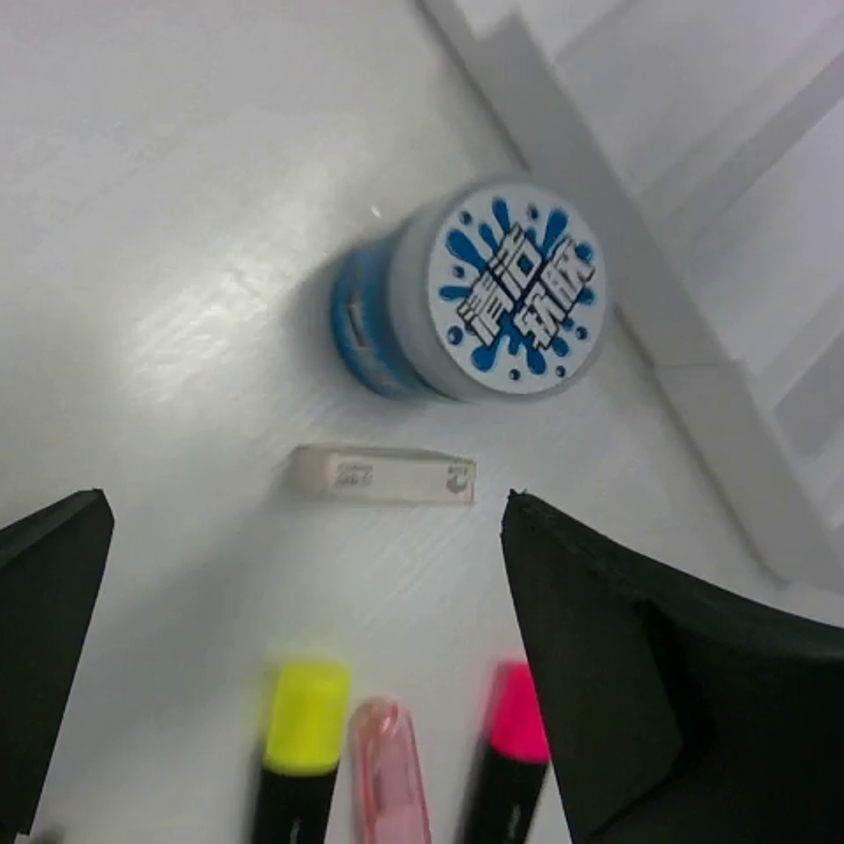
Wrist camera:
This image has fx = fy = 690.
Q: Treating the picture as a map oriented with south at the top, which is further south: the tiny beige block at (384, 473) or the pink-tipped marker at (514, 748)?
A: The tiny beige block.
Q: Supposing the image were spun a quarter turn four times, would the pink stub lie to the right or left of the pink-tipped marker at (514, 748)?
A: Left.
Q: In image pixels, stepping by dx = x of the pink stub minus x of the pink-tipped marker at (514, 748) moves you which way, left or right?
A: Left.
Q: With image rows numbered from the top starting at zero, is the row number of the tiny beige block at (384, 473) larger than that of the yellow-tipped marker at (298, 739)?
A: No.
